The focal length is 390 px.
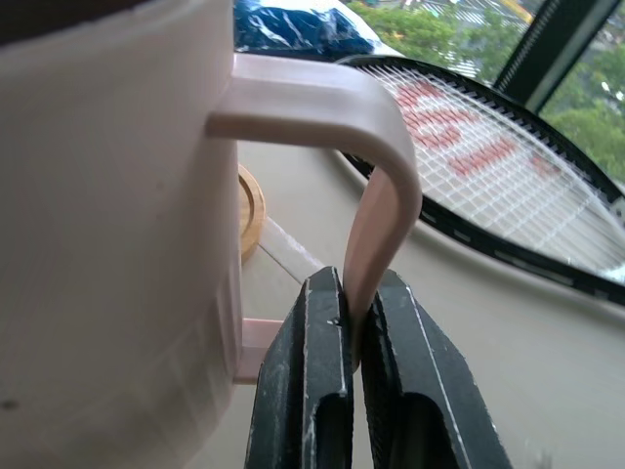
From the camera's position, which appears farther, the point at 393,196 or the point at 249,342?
the point at 249,342

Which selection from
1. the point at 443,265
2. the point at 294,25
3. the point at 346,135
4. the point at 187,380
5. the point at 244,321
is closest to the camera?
the point at 346,135

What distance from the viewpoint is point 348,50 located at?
441 millimetres

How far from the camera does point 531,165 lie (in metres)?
0.332

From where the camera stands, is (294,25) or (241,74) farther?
(294,25)

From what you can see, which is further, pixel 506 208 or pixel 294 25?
pixel 294 25

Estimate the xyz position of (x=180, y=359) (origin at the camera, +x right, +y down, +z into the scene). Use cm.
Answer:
(-2.8, 2.8, 8.5)

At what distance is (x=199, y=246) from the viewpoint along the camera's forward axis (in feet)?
0.240

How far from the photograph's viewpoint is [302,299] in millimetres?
76

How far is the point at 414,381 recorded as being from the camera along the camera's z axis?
6.0 cm

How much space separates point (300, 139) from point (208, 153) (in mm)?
17

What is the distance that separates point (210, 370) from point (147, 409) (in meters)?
0.016

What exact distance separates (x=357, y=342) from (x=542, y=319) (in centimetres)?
20.5

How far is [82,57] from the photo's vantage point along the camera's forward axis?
0.063m

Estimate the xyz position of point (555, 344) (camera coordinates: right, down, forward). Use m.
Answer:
(0.145, 0.064, 0.223)

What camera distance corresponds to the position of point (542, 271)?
24.7 centimetres

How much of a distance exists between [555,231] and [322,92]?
0.286 m

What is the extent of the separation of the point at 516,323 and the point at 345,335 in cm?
20.1

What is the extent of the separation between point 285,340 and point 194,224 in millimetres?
26

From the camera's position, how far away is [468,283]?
237 mm

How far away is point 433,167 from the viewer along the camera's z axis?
0.306 meters

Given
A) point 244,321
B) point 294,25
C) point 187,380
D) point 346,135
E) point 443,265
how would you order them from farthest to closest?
point 294,25 → point 443,265 → point 244,321 → point 187,380 → point 346,135

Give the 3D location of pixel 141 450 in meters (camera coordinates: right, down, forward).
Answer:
(-0.042, 0.055, 0.096)
